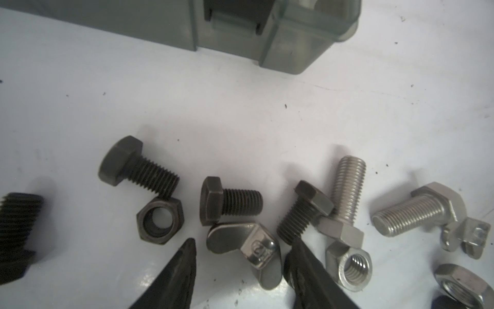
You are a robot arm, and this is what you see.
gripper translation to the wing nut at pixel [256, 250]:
right by 0.7 cm; up by 0.1 cm; back by 0.1 cm
